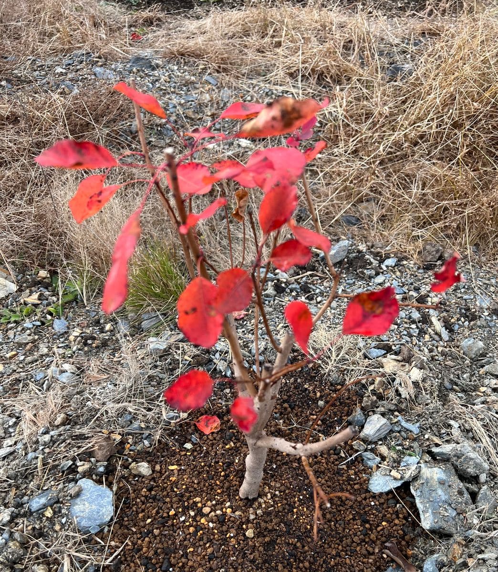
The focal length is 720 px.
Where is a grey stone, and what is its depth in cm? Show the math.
Position in the image: (441, 500)
Endpoints: (425, 463), (455, 533)
Apparent size = sqrt((455 - 425)^2 + (533 - 463)^2) = 76 px
Actual size ≈ 10.0 cm
Depth = focal length * actual size / apparent size = 720 * 10.0 / 76 = 94.7 cm
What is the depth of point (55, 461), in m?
0.991
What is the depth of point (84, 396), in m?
1.090
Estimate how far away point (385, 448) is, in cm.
101.7
